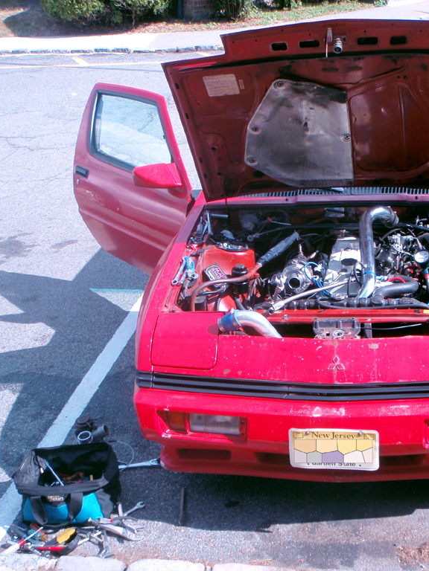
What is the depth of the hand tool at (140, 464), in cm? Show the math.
Edge pixels: (118, 466), (160, 462)
Physical size parallel to the image plane: about 22.5 cm
Size in the image = sqrt((160 - 118)^2 + (466 - 462)^2) = 42 px
Focal length: about 580 px
Distance from the camera = focal length * physical size / size in the image = 580 * 22.5 / 42 = 310.7 cm
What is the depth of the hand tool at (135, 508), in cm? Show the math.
Edge pixels: (123, 514), (145, 503)
Physical size parallel to the image plane: about 12.2 cm
Size in the image = sqrt((145 - 123)^2 + (514 - 503)^2) = 25 px
Distance from the camera = focal length * physical size / size in the image = 580 * 12.2 / 25 = 283.0 cm
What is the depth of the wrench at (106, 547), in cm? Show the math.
Edge pixels: (101, 529), (109, 556)
Physical size parallel to the image plane: about 12.9 cm
Size in the image = sqrt((109 - 101)^2 + (556 - 529)^2) = 28 px
Distance from the camera = focal length * physical size / size in the image = 580 * 12.9 / 28 = 267.2 cm
